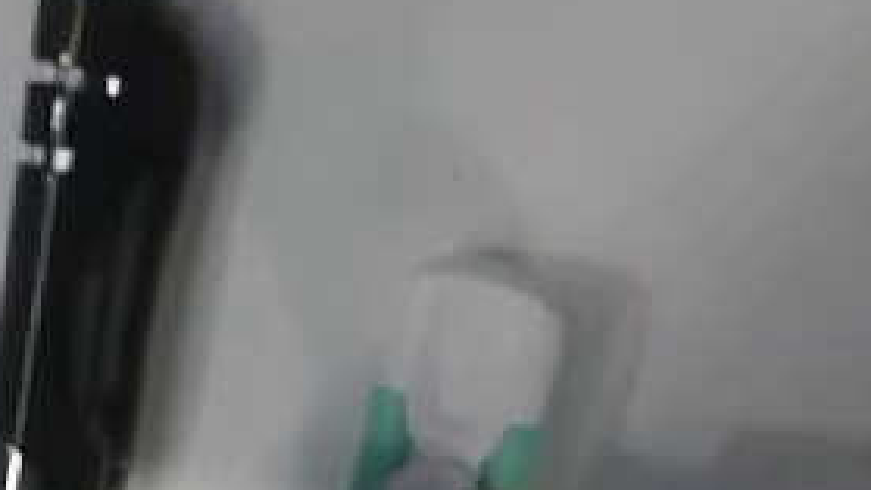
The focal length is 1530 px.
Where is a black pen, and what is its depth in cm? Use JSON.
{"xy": [82, 285], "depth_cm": 13.8}
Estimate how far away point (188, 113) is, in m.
0.139
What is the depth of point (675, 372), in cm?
14.1
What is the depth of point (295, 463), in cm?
14.6
